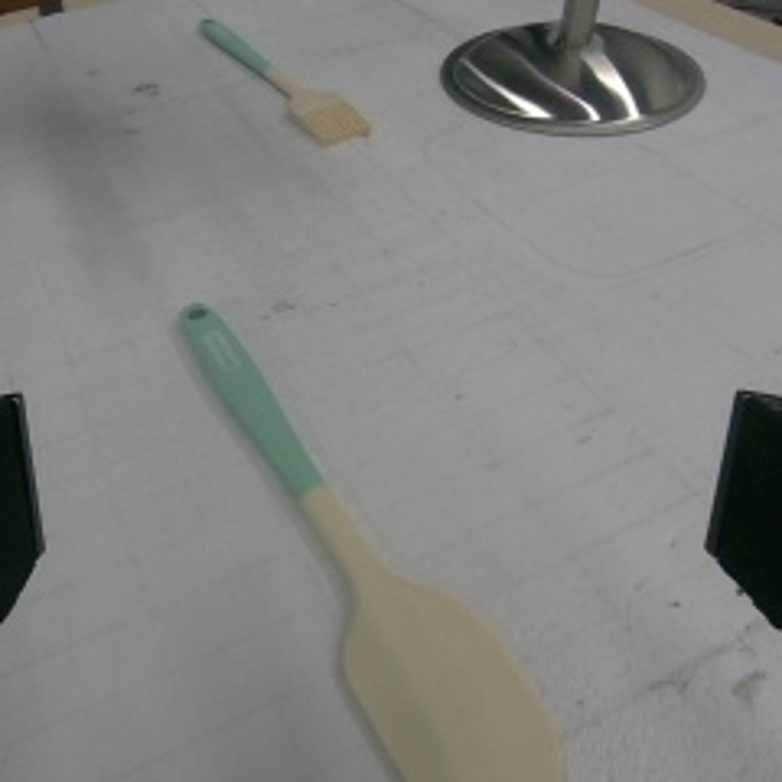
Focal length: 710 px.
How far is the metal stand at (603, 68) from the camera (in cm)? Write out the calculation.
Physical span ≈ 14.3 cm
Edge pixels: (444, 68), (698, 68)
Apparent span = 698 - 444 = 254 px
Distance = focal length × physical span / apparent span = 710 × 14.3 / 254 = 40.0 cm
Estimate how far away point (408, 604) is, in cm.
20.1
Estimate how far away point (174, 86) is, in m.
0.447
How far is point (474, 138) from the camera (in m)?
0.375
